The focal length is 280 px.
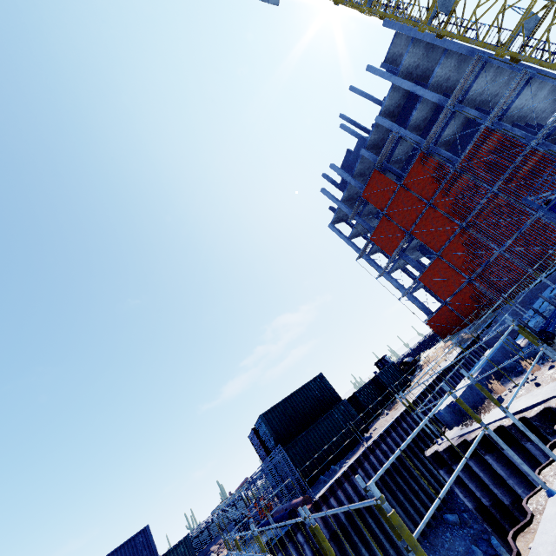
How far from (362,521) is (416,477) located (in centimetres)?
373

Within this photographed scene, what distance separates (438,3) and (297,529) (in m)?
28.4

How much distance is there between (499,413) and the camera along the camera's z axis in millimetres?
5914

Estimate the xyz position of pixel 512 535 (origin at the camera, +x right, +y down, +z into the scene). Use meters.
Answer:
(2.51, 2.76, 2.98)

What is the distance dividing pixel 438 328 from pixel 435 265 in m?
7.88

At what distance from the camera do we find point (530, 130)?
2636 cm

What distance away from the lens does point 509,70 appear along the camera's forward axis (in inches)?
1097

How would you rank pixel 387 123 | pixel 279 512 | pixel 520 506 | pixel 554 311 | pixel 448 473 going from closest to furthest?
1. pixel 520 506
2. pixel 448 473
3. pixel 554 311
4. pixel 279 512
5. pixel 387 123

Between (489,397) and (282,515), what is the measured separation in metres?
12.6

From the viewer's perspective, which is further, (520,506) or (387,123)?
(387,123)

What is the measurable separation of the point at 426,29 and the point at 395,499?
25857 mm

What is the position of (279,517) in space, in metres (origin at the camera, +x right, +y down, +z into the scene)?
(0.06, 10.80, 12.54)

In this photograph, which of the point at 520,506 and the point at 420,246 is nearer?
the point at 520,506

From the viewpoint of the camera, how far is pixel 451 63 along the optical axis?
28.2 meters

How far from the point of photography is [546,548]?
2.55 m

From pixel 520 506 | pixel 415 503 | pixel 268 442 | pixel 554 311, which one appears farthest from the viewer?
pixel 268 442

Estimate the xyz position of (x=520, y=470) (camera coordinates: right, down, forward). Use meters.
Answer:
(4.72, 3.74, 5.40)

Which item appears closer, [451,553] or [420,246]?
[451,553]

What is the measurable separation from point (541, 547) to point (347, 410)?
18.4 meters

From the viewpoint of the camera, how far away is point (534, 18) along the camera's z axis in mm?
14188

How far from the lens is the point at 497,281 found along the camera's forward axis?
95.8 ft

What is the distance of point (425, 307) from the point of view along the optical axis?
35969mm

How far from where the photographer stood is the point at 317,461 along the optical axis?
669 inches
